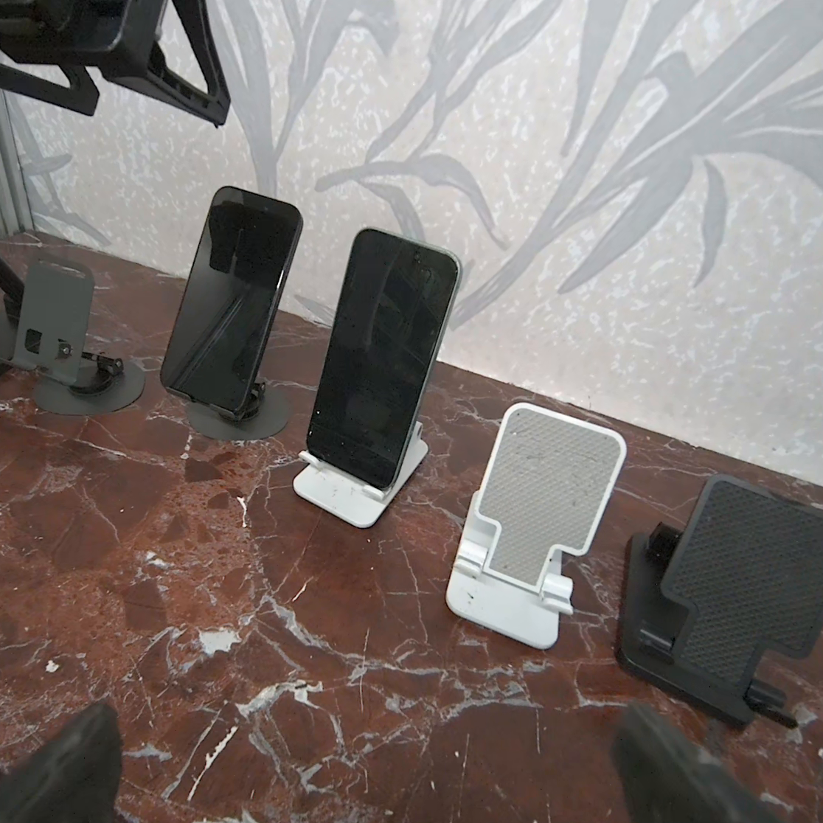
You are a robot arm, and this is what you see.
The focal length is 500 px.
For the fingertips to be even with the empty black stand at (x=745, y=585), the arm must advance 13.6 cm.
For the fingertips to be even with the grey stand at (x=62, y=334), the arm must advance 29.8 cm.
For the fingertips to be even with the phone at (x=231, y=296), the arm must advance 30.6 cm.
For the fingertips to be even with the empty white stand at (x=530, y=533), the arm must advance 17.4 cm.
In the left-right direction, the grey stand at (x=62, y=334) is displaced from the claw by 22.6 cm to the left.
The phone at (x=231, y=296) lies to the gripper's left.
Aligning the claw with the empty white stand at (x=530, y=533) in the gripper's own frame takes 9.4 cm to the right and 8.4 cm down.
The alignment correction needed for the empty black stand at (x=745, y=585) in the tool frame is 19.3 cm to the right and 8.6 cm down.
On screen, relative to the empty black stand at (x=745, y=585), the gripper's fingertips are lower.
